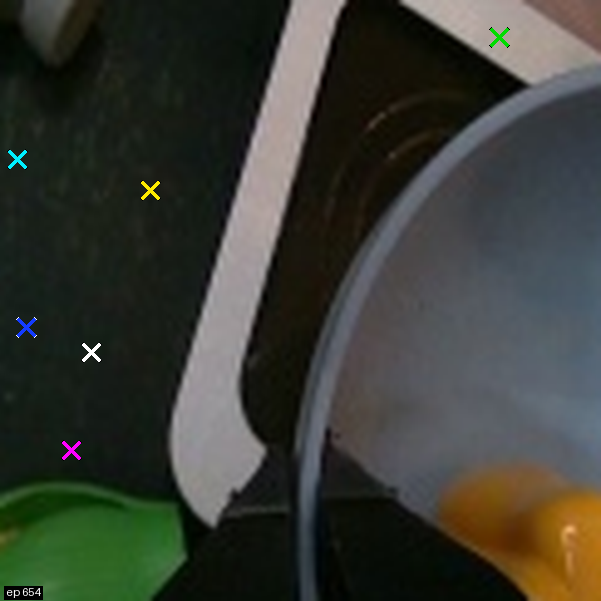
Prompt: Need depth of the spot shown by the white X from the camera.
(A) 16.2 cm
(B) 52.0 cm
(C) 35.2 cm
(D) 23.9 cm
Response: D

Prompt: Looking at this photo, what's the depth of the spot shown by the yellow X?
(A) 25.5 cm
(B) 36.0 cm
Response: A

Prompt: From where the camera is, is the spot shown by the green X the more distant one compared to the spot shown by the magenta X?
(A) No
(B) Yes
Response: B

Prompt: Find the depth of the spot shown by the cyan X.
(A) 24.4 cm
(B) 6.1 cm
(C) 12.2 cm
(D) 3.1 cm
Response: A

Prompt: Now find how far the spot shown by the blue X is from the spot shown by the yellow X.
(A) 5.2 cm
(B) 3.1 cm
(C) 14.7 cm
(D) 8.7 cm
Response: A

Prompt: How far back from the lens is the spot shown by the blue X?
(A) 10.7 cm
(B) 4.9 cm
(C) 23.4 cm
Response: C

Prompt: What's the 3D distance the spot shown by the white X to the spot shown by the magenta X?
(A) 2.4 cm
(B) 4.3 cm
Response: A

